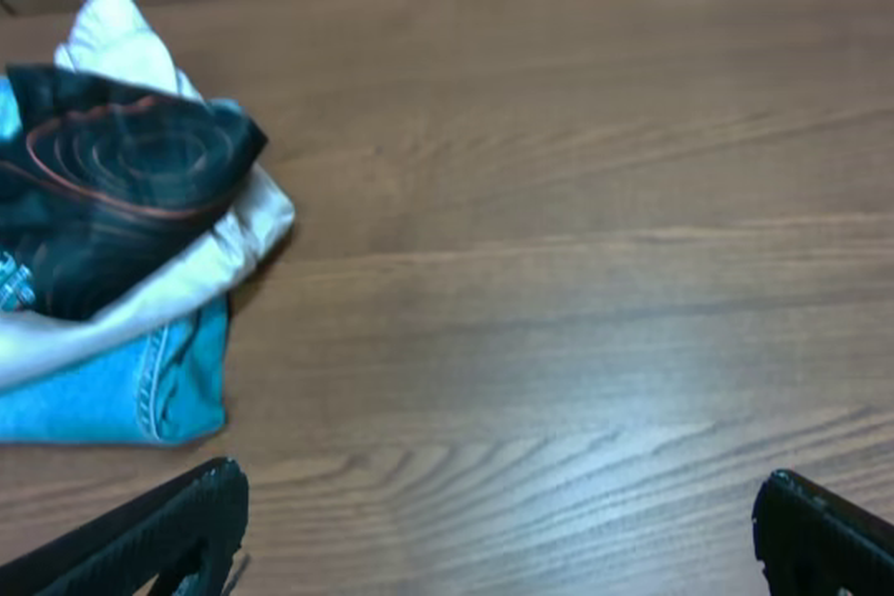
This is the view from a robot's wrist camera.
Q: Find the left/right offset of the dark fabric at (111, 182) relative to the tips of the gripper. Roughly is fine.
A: To be in line with the dark fabric at (111, 182), the fingertips should slide 0.24 metres left.
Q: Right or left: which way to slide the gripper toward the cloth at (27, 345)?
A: With respect to the fingers, the cloth at (27, 345) is located on the left.
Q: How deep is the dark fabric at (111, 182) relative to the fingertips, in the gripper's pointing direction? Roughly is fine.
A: For the fingertips to be even with the dark fabric at (111, 182), the arm must advance 0.26 metres.
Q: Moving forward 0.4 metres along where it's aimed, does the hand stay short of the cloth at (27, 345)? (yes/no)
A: No.
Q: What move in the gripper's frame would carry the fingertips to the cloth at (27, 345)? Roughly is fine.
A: In the end effector's own frame, reaching the cloth at (27, 345) takes a move of 0.30 metres left, 0.10 metres down and 0.22 metres forward.
